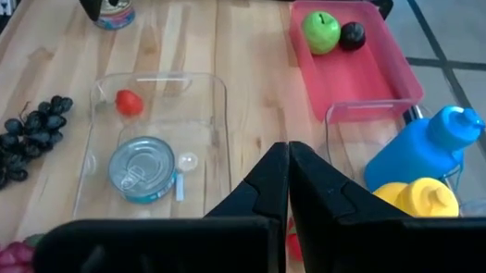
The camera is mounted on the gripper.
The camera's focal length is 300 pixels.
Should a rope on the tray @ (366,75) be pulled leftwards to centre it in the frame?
Yes
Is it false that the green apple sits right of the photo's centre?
No
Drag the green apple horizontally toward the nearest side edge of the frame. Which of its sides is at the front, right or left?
Right
